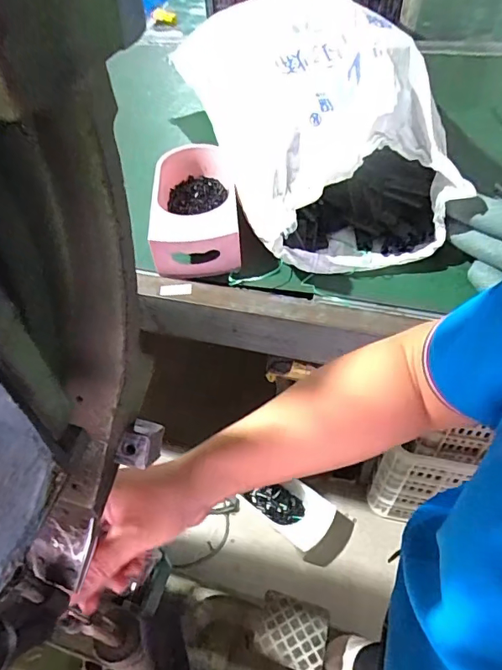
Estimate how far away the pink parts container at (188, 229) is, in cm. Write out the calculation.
Opposite edges: (194, 144), (194, 278)
Physical size ≈ 25.0 cm
Size in the image = 278 − 144 = 134 px
Focal length ≈ 470 px
Distance = focal length × physical size / size in the image = 470 × 25.0 / 134 = 87.7 cm
